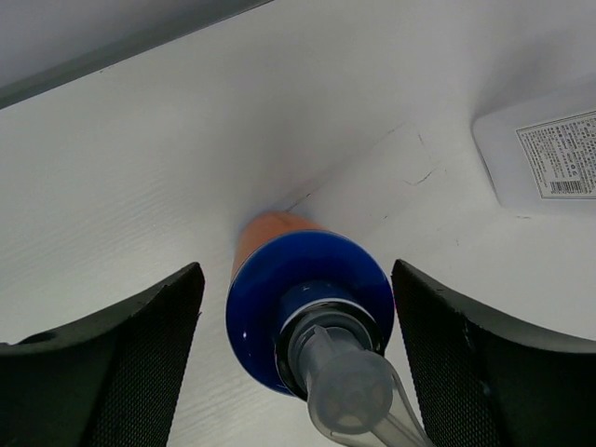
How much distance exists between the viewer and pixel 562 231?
0.870 ft

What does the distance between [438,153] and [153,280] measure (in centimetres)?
20.4

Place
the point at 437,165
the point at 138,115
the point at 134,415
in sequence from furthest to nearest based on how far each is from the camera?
the point at 437,165, the point at 138,115, the point at 134,415

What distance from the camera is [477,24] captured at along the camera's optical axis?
23.9 cm

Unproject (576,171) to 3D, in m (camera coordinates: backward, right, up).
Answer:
(-0.186, 0.143, 0.028)

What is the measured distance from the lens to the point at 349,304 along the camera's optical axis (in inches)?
3.49

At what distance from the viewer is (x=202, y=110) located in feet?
0.725

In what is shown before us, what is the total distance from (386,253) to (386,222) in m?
0.022

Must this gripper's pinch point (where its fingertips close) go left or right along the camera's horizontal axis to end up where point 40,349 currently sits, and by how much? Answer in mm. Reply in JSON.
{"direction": "left", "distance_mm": 44}

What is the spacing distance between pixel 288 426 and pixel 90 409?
209 millimetres

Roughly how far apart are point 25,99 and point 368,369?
0.241 metres

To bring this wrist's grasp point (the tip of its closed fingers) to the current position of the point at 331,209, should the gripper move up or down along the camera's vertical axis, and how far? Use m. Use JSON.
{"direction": "up", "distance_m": 0.029}

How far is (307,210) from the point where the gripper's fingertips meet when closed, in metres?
0.092

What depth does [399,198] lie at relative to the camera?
0.802 feet

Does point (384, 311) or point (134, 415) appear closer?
point (134, 415)

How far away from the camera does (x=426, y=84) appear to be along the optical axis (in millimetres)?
239

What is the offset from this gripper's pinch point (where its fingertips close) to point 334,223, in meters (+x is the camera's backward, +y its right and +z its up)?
(-0.091, 0.024, 0.019)

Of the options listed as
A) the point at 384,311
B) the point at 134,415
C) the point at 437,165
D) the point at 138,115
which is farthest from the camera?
the point at 437,165

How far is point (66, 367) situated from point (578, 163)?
225mm

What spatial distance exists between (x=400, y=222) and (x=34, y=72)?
0.240 meters

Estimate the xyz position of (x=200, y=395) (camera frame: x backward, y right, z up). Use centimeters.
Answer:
(-23.9, -6.6, -11.1)

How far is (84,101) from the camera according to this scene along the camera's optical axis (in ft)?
0.692

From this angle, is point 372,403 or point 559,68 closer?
point 372,403

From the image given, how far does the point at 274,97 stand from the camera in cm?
22.6

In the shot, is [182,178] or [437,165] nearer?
[182,178]

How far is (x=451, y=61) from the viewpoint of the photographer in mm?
240

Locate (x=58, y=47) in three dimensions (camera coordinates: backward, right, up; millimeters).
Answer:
(-208, -141, 104)
